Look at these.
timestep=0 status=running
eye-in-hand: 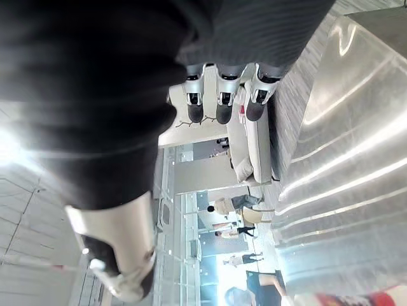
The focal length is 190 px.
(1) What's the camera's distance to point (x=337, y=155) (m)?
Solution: 0.258
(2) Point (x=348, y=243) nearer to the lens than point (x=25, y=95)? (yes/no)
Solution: No.
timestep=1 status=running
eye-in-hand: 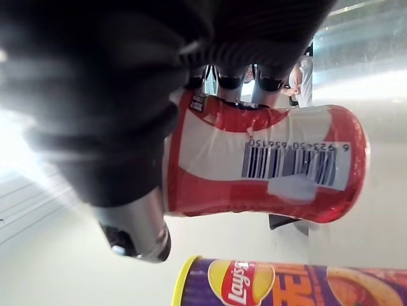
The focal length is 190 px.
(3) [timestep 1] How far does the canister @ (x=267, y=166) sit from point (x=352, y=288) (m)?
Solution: 0.082
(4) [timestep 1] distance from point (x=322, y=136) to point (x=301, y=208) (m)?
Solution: 0.034
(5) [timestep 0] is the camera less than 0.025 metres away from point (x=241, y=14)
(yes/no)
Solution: No.
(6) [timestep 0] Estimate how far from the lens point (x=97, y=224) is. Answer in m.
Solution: 0.067
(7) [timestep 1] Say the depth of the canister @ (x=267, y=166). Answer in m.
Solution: 0.090
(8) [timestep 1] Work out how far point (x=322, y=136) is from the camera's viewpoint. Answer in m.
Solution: 0.087
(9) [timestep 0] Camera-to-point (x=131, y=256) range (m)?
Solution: 0.076
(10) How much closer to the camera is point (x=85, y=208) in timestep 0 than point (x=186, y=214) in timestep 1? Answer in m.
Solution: 0.031
